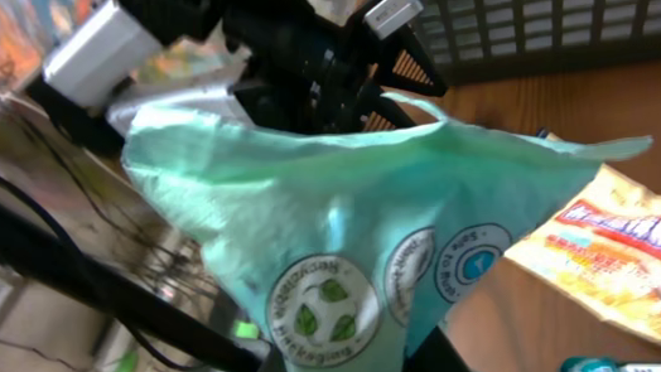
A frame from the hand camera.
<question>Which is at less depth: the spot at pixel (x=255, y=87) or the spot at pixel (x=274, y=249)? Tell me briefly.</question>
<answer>The spot at pixel (x=274, y=249), by the look of it.</answer>
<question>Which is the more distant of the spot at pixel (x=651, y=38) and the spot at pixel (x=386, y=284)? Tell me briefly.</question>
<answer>The spot at pixel (x=651, y=38), it's more distant.</answer>
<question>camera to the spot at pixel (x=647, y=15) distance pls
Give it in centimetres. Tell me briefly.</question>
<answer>The camera is 37.7 centimetres from the spot at pixel (x=647, y=15).</answer>
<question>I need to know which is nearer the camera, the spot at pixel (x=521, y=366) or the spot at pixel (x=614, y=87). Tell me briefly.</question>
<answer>I'd say the spot at pixel (x=521, y=366).</answer>
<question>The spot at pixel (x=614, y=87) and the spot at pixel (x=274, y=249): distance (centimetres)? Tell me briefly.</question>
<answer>Roughly 48.8 centimetres.</answer>
